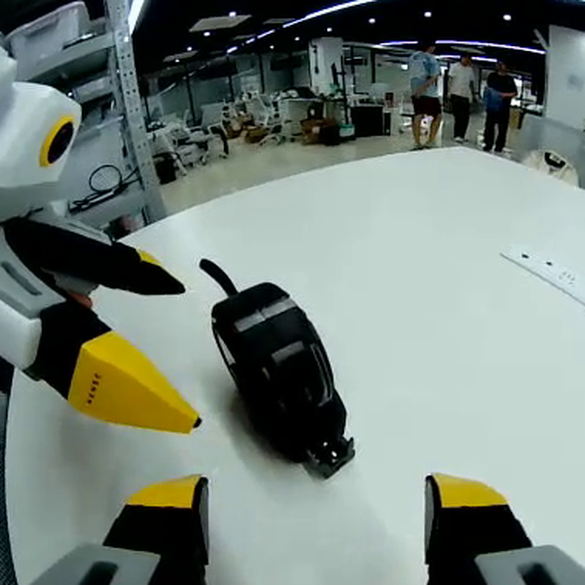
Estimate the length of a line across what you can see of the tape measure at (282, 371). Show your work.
Physical span ≈ 11.4 cm
Opposite edges: (242, 291), (332, 472)
Apparent span = √((332 - 242)² + (472 - 291)²) = 202 px
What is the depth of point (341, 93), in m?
3.951
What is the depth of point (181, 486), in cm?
8.9
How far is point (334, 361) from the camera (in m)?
0.246
